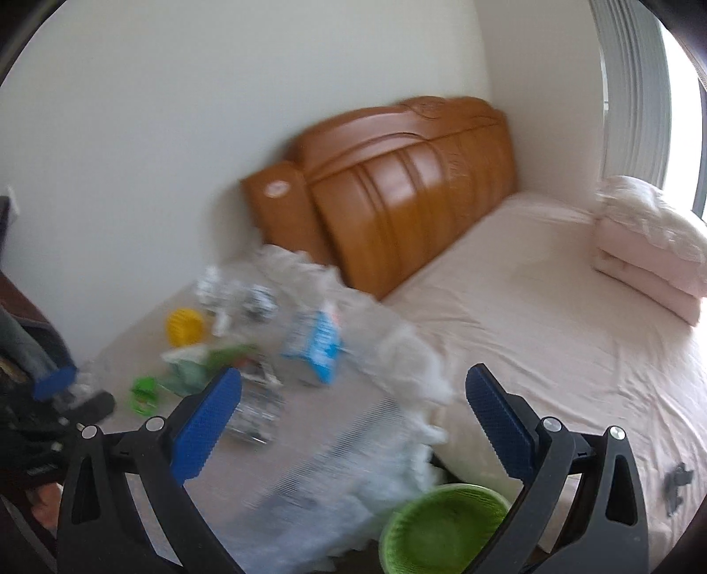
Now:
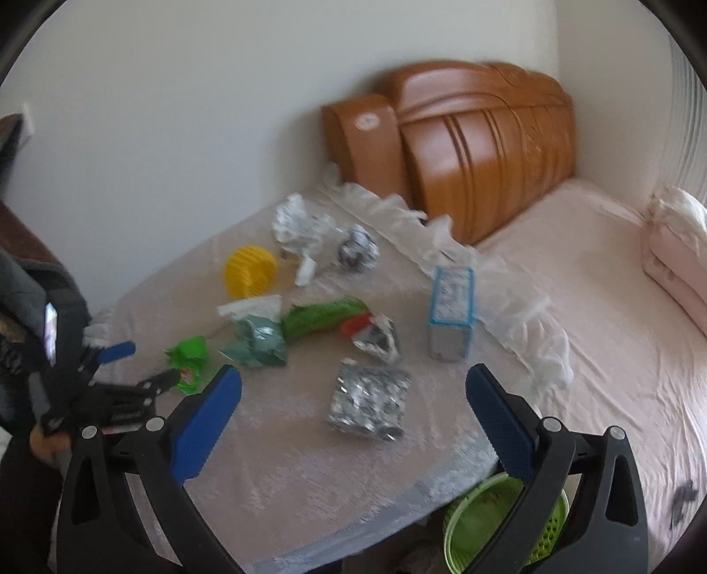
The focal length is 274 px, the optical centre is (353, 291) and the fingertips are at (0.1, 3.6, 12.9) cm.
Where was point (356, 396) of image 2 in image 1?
[245, 413]
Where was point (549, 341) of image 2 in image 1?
[409, 363]
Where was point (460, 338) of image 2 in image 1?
[307, 367]
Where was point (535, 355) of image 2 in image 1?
[392, 376]
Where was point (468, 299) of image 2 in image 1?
[312, 336]
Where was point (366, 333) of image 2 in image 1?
[251, 368]
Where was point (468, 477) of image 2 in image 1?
[332, 479]
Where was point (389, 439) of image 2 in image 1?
[263, 443]
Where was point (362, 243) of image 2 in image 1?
[259, 298]
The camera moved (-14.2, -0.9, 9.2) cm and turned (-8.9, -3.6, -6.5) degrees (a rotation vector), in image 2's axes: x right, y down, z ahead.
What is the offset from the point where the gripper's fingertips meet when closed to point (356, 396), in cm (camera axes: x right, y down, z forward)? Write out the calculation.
Match in image 1: (245, 413)
Lens distortion: too large to triangulate
Depth by eye ≈ 26.7 cm
Right of the camera ≈ 0.3 cm
Down from the camera ≈ 10.8 cm
Offset = (right, down, depth) − fingertips = (0.3, 10.8, 26.7) − (0.1, 3.6, 12.9) = (0.2, 7.2, 13.8) cm
Between the fingers? no
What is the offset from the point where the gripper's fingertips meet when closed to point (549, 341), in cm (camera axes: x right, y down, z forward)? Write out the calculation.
Match in image 1: (409, 363)
Lens distortion: too large to triangulate
Depth by eye ≈ 25.3 cm
Right of the camera ≈ 22.7 cm
Down from the camera ≈ 5.7 cm
Offset = (right, down, depth) − fingertips = (22.7, 5.7, 25.3) − (0.1, 3.6, 12.9) = (22.6, 2.1, 12.4) cm
Between the fingers? no
